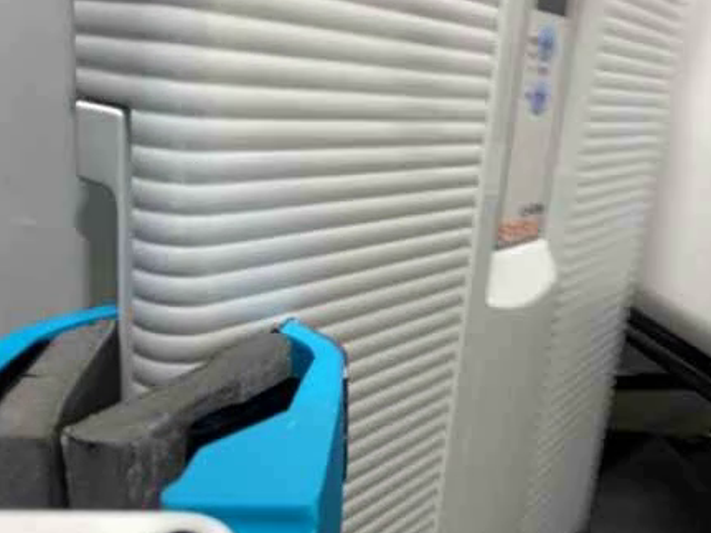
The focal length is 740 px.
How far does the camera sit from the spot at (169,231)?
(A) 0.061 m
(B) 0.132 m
(B) 0.132 m
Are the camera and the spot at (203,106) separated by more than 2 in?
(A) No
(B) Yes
(B) Yes
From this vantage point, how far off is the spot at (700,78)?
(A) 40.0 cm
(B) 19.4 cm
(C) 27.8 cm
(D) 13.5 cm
(A) 40.0 cm
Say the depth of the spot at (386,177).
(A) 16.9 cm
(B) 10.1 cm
(A) 16.9 cm
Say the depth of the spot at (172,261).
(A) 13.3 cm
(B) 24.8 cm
(A) 13.3 cm
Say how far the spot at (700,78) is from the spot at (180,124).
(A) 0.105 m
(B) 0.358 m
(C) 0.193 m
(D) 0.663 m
(B) 0.358 m
